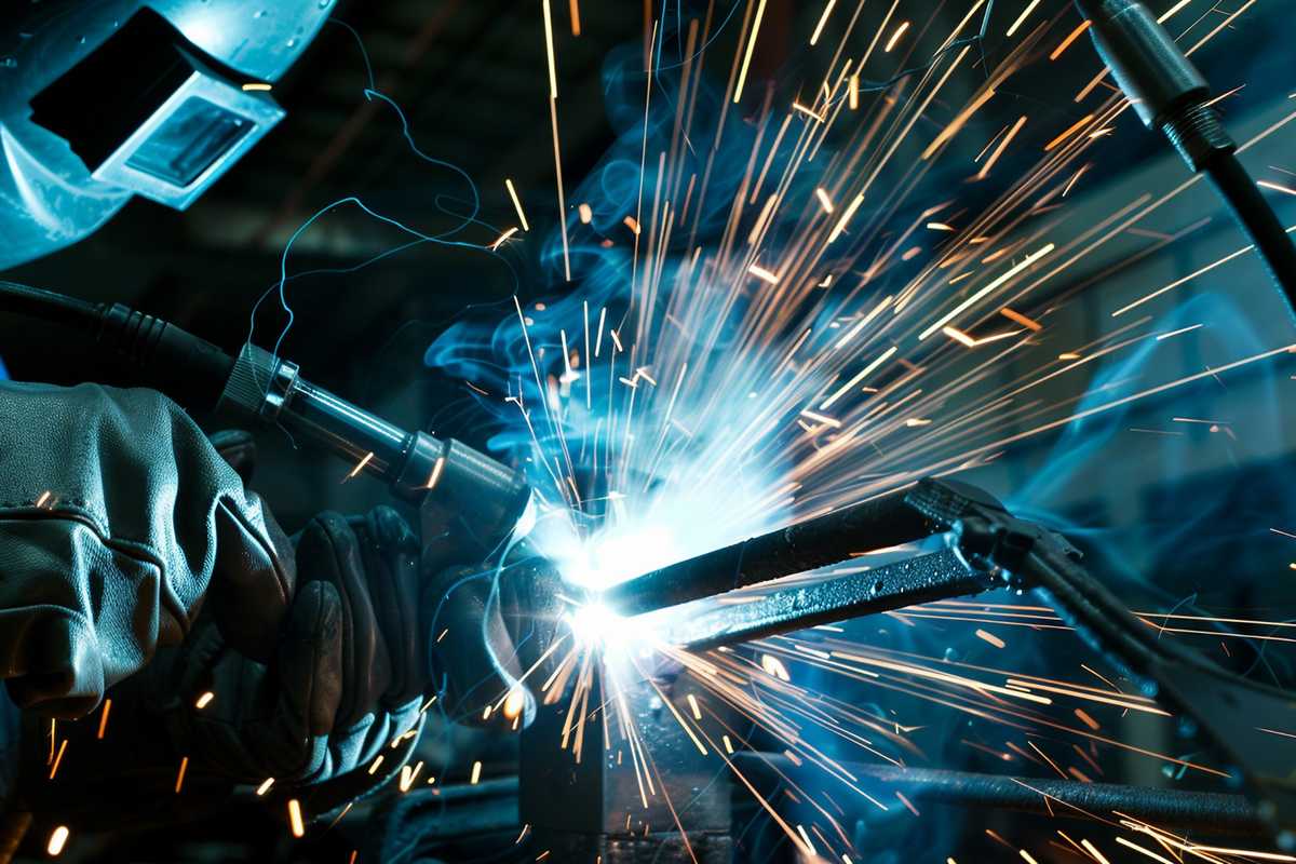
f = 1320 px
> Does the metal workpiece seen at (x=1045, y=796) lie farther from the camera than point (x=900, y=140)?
No
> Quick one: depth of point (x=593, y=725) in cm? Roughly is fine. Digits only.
83
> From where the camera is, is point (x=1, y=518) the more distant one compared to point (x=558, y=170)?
No
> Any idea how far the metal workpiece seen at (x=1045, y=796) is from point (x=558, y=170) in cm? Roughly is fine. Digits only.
58
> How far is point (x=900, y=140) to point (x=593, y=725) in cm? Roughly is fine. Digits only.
53
